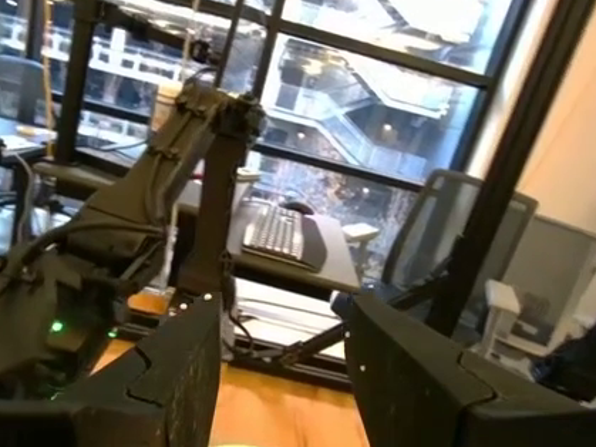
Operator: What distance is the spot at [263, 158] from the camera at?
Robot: 3.5 m
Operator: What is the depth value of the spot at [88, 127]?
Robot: 3.3 m
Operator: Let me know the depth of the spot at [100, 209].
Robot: 0.4 m
